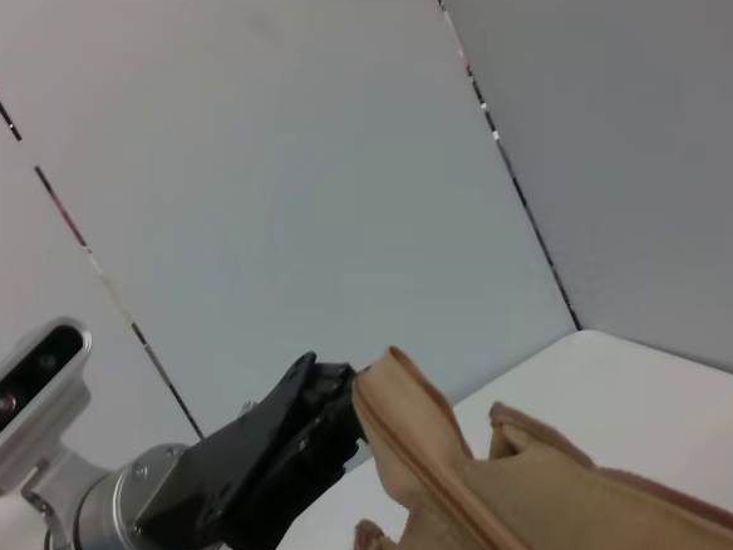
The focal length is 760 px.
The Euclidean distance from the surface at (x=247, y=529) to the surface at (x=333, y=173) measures 494 mm.
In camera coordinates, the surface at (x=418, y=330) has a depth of 777 mm.
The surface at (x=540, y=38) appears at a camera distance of 609 mm.
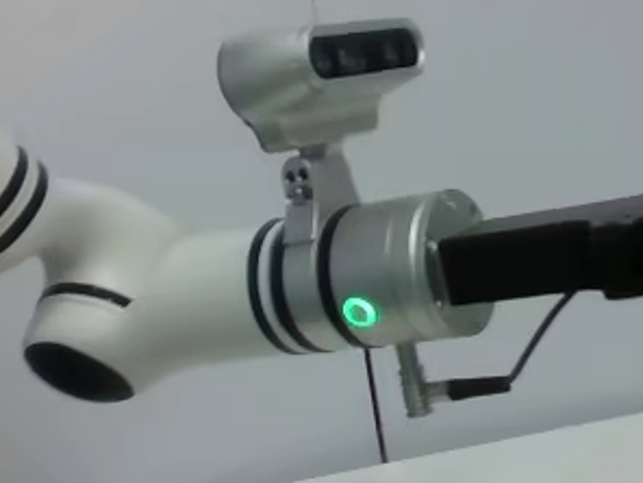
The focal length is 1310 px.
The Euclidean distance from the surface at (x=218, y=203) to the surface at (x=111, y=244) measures 222 mm.
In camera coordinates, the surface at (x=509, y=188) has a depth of 847 mm.
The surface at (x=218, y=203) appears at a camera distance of 836 mm.
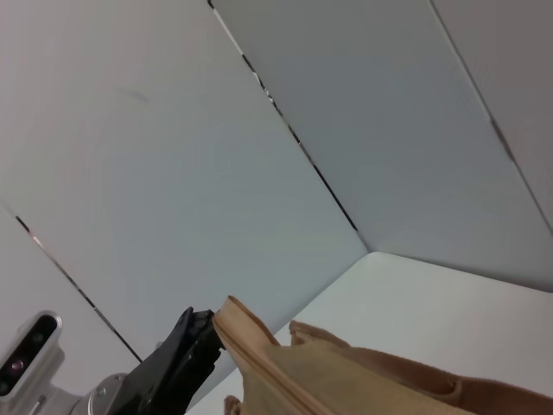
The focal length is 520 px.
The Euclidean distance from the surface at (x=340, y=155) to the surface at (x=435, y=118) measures 240 mm.
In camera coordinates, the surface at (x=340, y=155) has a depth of 748 mm.
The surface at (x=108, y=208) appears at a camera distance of 756 mm.
